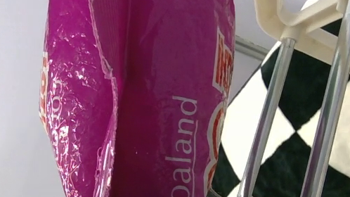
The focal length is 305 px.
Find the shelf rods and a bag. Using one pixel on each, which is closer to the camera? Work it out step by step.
Shelf rods: at (328, 113), depth ≈ 15.3 cm
Bag: at (147, 99), depth ≈ 8.1 cm
Compare the depths: 8.1 < 15.3
Closer to the camera: bag
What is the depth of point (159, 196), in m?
0.080
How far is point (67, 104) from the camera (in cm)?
8.8
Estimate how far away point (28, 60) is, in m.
0.771
